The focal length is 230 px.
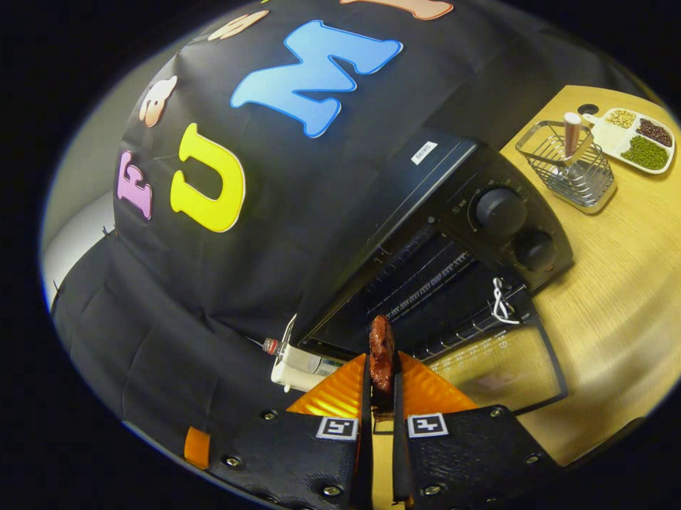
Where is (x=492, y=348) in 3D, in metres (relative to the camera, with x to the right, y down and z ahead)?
(0.159, 0.116, 0.184)

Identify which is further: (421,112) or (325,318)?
(421,112)

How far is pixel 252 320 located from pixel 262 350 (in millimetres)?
152

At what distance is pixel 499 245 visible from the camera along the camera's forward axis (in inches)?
5.87

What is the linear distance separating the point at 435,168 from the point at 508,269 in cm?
12.2

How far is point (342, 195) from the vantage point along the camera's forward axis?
1.631 feet

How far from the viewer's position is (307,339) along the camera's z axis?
0.882 ft

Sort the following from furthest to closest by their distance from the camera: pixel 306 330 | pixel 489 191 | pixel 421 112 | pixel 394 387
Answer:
pixel 421 112, pixel 306 330, pixel 489 191, pixel 394 387

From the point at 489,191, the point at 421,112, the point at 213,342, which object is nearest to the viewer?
the point at 489,191

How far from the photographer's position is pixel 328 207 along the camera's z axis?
1.722 ft

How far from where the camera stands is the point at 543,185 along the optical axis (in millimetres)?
229

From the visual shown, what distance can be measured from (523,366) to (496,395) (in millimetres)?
43

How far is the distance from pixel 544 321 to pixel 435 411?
0.650 feet

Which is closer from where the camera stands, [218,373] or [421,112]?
[421,112]

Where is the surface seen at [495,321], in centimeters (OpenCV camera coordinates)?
(15.0, 7.6, 17.7)

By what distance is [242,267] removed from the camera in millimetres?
703

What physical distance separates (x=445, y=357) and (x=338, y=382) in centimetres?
20.9

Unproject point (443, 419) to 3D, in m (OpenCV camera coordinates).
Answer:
(0.032, 0.064, 0.052)

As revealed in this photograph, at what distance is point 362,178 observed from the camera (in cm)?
46.0

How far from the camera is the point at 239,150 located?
46.3cm

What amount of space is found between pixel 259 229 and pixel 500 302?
1.920 feet

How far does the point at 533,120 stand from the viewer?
0.878ft
